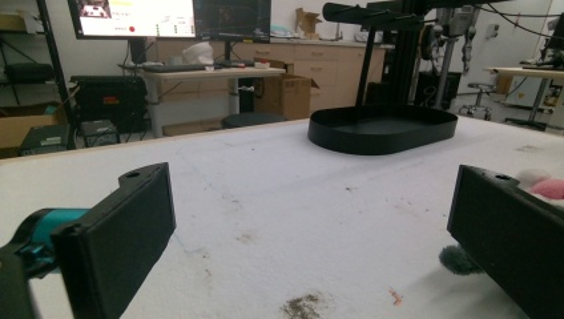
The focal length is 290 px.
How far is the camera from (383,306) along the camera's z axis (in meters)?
0.164

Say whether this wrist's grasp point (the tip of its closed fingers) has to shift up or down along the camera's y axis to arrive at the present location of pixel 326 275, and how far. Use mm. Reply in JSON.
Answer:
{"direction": "down", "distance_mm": 67}

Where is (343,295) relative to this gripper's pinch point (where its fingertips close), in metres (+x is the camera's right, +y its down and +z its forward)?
(0.027, 0.073, 0.056)

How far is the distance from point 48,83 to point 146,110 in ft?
2.652

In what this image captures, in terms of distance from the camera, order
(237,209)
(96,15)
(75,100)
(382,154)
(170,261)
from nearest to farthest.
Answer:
(170,261) < (237,209) < (382,154) < (96,15) < (75,100)

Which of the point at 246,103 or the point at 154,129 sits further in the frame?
the point at 246,103

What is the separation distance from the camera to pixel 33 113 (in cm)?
204.9

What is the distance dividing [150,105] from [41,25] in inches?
62.04

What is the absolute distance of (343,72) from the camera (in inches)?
124.82

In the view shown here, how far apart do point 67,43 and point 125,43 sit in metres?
0.464

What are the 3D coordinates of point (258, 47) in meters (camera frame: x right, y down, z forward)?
(-0.204, -0.983, 2.519)

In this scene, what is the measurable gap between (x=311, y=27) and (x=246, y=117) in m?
2.124

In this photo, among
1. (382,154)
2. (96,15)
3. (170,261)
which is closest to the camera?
(170,261)

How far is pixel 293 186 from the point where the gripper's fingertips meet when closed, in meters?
0.189

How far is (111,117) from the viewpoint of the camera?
2.392 m

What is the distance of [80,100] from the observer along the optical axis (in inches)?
89.65

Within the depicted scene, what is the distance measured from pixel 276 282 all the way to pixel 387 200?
0.499 ft

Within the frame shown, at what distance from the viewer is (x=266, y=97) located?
96.53 inches

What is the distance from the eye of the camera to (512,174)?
352mm

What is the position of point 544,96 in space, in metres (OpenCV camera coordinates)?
(3.190, -0.769, 3.482)

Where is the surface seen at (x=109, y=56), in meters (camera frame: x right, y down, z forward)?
(-1.635, -0.980, 2.719)

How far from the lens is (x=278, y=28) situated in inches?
112.64

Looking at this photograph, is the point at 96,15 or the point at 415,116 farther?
the point at 96,15

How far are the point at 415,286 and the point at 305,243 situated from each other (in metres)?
0.077

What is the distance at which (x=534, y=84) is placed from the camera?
11.919 ft

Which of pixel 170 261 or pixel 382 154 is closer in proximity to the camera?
pixel 170 261

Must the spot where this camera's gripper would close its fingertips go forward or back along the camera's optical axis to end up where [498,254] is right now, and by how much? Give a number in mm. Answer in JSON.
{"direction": "back", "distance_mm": 37}
